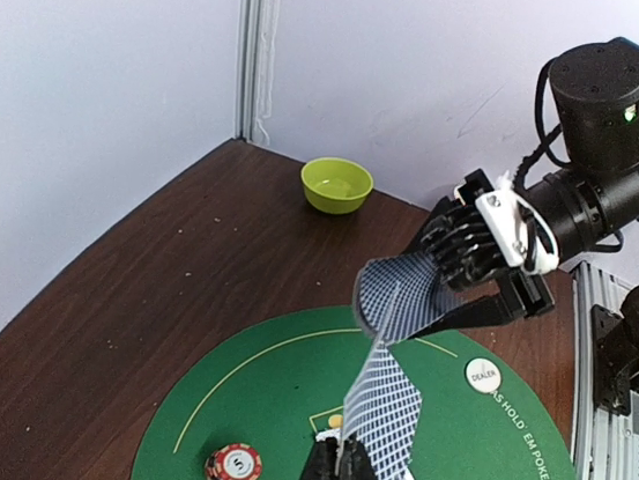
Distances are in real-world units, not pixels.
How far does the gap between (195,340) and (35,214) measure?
0.262 meters

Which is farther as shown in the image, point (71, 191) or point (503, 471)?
point (71, 191)

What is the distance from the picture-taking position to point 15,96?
319 mm

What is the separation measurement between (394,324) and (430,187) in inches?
20.66

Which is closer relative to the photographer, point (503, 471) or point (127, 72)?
point (503, 471)

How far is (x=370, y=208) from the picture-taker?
63.9cm

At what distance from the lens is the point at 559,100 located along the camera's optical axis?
0.170 m

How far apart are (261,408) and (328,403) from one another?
7.1 cm

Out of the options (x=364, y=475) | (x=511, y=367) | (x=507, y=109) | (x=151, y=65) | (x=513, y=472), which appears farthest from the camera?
(x=507, y=109)

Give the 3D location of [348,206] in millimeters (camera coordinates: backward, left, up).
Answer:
(-580, -43, 50)

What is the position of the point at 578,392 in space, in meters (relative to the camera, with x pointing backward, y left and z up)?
(-0.416, -0.349, -0.204)

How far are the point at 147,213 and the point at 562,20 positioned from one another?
69.0 centimetres

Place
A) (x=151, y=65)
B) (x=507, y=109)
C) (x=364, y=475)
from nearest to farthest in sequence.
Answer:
1. (x=364, y=475)
2. (x=151, y=65)
3. (x=507, y=109)

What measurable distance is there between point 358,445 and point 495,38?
0.600 metres

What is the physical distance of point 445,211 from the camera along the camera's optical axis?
0.184 m

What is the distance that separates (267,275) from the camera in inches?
19.98

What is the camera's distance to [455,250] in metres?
0.163

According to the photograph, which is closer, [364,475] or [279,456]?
[364,475]

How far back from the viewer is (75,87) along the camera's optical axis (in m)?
0.392

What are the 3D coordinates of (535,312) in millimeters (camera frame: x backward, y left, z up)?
(-207, -131, -43)

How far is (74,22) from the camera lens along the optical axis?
1.139 ft

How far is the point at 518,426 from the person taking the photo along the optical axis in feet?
1.237

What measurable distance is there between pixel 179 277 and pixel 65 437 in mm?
248
